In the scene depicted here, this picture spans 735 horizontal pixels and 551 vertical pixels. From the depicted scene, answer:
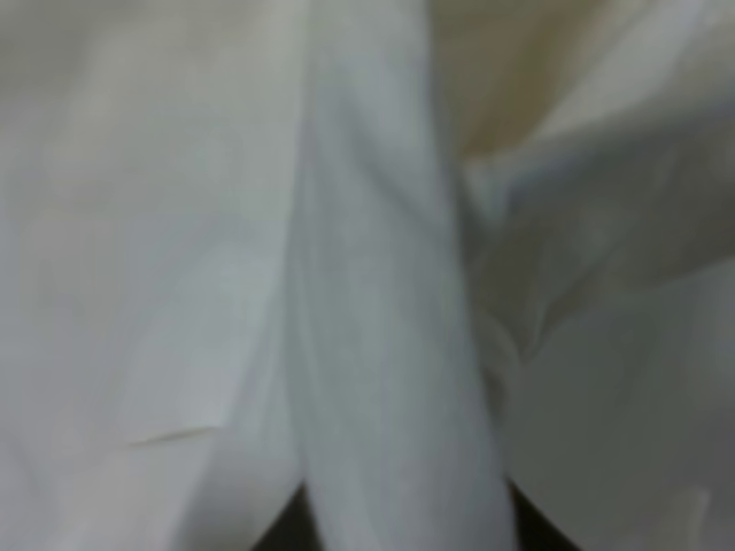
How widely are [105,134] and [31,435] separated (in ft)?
0.272

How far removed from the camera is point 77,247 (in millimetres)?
183

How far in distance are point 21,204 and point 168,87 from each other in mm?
48

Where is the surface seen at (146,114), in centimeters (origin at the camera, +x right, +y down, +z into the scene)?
(-5.7, -4.1, 18.0)

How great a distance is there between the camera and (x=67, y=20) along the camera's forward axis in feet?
0.565

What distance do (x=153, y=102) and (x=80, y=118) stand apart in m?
0.018

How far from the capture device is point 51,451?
0.191 meters

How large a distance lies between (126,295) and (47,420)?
0.041m

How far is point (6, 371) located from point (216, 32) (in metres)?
0.104

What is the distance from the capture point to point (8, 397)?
0.616ft

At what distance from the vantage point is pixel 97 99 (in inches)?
7.01

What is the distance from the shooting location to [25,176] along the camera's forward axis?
178mm

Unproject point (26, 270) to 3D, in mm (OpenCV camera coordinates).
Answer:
(-89, -1, 183)

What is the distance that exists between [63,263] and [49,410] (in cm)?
4.0

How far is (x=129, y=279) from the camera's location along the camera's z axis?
18.5cm

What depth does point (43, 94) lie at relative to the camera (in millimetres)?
176

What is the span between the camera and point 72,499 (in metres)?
0.192

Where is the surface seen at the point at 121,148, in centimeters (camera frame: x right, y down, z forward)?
(-6.4, -3.3, 18.1)
